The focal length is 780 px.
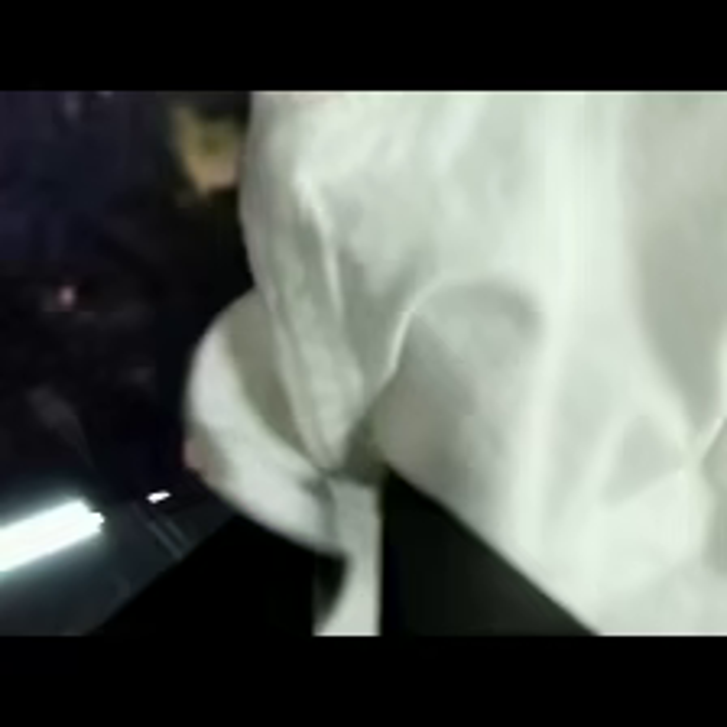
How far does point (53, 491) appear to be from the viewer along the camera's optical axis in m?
0.13

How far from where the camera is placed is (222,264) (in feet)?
0.42

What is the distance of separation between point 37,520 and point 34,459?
0.041ft

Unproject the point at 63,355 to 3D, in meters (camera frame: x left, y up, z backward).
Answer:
(0.042, 0.003, -0.119)

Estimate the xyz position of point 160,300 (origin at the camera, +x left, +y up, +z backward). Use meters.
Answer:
(0.028, 0.012, -0.125)

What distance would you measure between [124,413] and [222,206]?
3.8 centimetres

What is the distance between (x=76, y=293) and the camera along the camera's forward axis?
0.12 m

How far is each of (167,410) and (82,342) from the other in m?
0.02

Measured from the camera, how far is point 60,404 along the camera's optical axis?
0.403ft

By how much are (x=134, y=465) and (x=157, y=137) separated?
5.7 centimetres

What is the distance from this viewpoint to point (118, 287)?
119 mm

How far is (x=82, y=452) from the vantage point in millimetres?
130

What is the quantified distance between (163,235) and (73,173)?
1.7 centimetres

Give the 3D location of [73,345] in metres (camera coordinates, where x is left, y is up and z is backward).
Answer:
(0.041, 0.005, -0.119)

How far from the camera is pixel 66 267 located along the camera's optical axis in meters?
0.11

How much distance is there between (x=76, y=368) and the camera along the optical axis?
4.78 inches

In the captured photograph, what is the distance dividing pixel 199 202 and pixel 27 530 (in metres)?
0.06

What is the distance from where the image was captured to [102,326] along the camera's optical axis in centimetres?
12.1
